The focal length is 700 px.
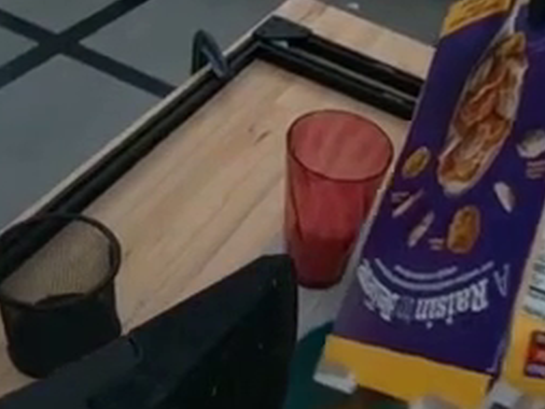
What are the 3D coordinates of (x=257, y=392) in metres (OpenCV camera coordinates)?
(-0.001, 0.023, 0.091)

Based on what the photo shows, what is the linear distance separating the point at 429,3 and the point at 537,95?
8.683 ft

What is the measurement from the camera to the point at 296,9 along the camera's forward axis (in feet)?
3.360

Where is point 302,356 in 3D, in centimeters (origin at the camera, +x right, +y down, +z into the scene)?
(2.7, 12.1, 57.2)

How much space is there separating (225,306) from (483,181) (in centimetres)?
36.7

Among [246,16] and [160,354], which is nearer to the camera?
[160,354]

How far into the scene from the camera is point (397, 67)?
932 mm

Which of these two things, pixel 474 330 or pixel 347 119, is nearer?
pixel 474 330

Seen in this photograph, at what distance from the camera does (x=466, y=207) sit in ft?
1.403

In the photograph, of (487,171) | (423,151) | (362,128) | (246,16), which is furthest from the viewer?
(246,16)

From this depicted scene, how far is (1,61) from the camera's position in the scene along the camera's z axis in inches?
90.45

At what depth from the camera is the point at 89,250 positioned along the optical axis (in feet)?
1.980

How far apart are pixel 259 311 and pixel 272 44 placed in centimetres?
87.7

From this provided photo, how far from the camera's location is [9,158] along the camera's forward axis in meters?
2.014

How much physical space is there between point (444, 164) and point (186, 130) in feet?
1.350

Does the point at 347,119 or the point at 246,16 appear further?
the point at 246,16

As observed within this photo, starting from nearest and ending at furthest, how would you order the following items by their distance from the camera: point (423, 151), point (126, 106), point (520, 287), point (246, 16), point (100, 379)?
point (100, 379)
point (520, 287)
point (423, 151)
point (126, 106)
point (246, 16)

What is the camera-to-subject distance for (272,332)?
95 millimetres

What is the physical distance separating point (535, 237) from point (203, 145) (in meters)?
0.496

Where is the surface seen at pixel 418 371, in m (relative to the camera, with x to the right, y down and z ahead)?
(0.083, 0.095, 0.392)

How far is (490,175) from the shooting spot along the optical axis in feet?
1.390

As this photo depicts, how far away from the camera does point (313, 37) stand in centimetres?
95.8

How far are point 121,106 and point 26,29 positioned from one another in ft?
1.588
